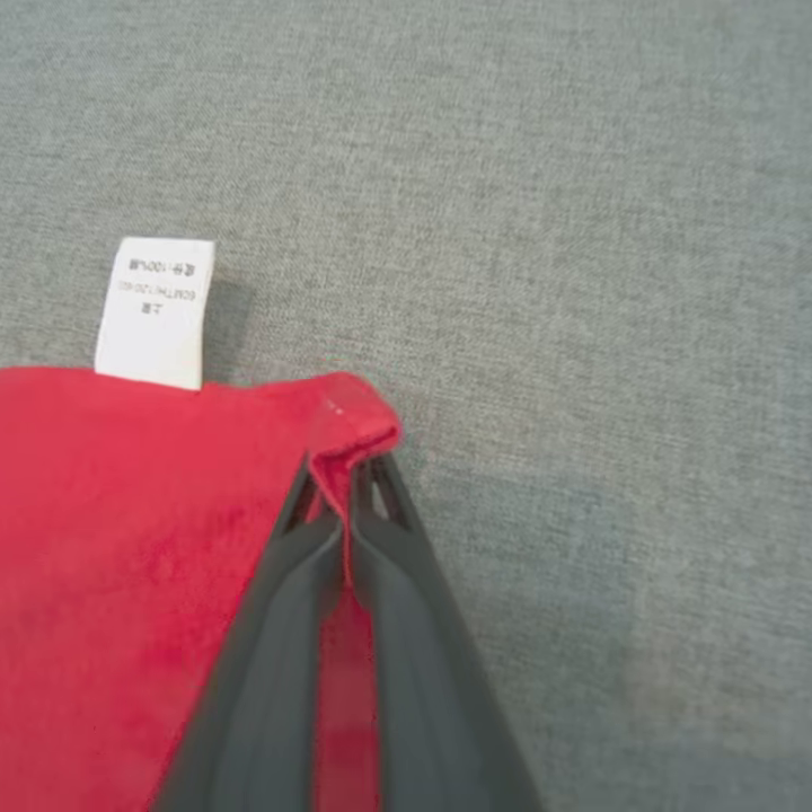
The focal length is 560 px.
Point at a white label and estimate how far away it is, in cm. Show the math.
Position in the image: (152, 323)
Endpoints: (147, 380), (161, 239)
Size in pixels = sqrt((161 - 147)**2 + (380 - 239)**2) = 142 px
Physical size ~ 3.3 cm
Distance = focal length * physical size / size in pixels = 560 * 3.3 / 142 = 13.0 cm
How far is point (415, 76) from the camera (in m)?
0.15
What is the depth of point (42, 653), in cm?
11.8
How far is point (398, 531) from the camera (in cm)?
8.0
